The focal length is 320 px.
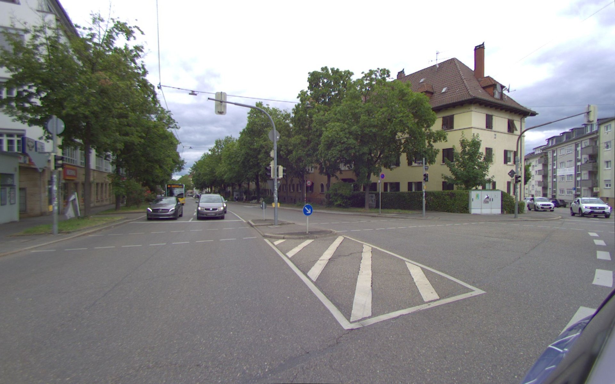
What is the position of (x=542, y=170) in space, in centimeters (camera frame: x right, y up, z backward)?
(5906, 430, -7868)

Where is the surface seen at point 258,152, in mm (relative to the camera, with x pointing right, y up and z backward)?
(-7111, 5484, -50351)

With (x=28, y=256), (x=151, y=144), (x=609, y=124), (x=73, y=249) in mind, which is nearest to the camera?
(x=28, y=256)

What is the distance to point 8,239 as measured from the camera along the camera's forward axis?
10576 millimetres

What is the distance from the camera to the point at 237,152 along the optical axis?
2235 inches

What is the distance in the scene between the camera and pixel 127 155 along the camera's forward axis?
89.1ft

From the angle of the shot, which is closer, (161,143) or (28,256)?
(28,256)

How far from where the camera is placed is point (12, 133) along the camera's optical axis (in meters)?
23.7

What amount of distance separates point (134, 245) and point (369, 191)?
90.6 ft

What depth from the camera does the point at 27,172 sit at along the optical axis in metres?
22.3

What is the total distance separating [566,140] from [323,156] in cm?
6768

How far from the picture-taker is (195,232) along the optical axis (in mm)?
13103

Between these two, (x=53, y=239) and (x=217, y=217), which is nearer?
(x=53, y=239)

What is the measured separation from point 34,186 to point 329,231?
74.7ft

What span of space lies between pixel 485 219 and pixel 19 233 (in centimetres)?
2265

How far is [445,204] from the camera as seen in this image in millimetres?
24981

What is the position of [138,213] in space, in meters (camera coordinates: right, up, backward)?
(-12.35, -1.85, -23.84)

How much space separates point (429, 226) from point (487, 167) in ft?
41.0

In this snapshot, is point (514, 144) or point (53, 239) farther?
point (514, 144)

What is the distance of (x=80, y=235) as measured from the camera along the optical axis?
11946 mm

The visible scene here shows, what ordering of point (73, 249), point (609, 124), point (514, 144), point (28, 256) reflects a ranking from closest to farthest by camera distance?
1. point (28, 256)
2. point (73, 249)
3. point (514, 144)
4. point (609, 124)

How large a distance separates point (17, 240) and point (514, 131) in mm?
36252

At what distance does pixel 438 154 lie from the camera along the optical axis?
2974 cm
